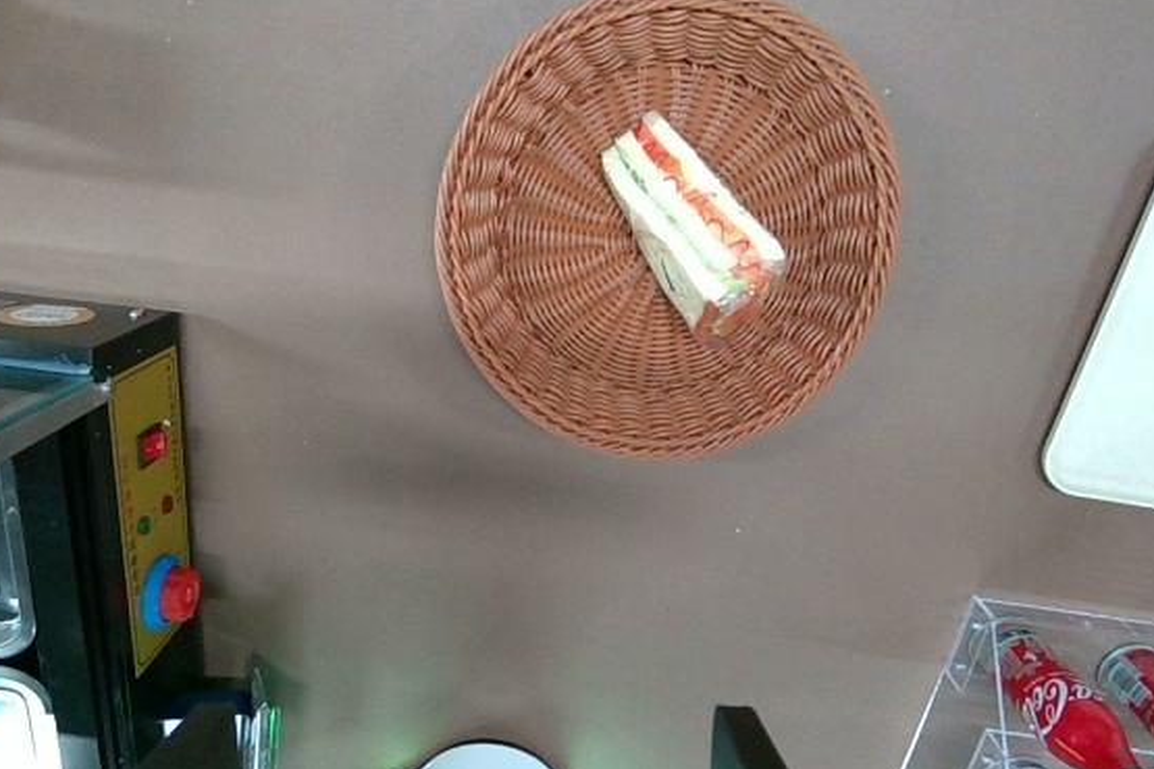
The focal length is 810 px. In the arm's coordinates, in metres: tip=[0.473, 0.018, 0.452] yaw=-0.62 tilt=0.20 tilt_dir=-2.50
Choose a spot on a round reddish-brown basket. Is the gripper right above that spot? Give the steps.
Round reddish-brown basket: at (539, 306)
Going straight down, the gripper lands at: (557, 321)
Offset right in the image ≈ -0.013 m
Offset up in the image ≈ 0.011 m
Image right, in the arm's axes = (cos(yaw), sin(yaw)) = (cos(-0.62), sin(-0.62)) = (0.814, -0.581)
Image up, in the arm's axes = (-sin(yaw), cos(yaw)) = (0.581, 0.814)
Move = offset right × image right + offset up × image up = -0.013 × (0.814, -0.581) + 0.011 × (0.581, 0.814) = (-0.004, 0.017) m
New position = tip + move = (0.473, 0.018) + (-0.004, 0.017) = (0.469, 0.035) m
Distance to move = √((-0.004)² + 0.017²) = 0.017 m
Lined up (within 0.02 m)? 0.017 < 0.02, so yes
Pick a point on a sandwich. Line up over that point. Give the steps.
Sandwich: at (693, 233)
Going straight down, the gripper lands at: (557, 321)
Offset right in the image ≈ 0.081 m
Offset up in the image ≈ 0.068 m
Image right, in the arm's axes = (cos(yaw), sin(yaw)) = (cos(-0.62), sin(-0.62)) = (0.814, -0.581)
Image up, in the arm's axes = (-sin(yaw), cos(yaw)) = (0.581, 0.814)
Move = offset right × image right + offset up × image up = 0.081 × (0.814, -0.581) + 0.068 × (0.581, 0.814) = (0.105, 0.008) m
New position = tip + move = (0.473, 0.018) + (0.105, 0.008) = (0.578, 0.026) m
Distance to move = √(0.105² + 0.008²) = 0.105 m
Lined up before moving (within 0.02 m)? 0.105 ≥ 0.02, so no
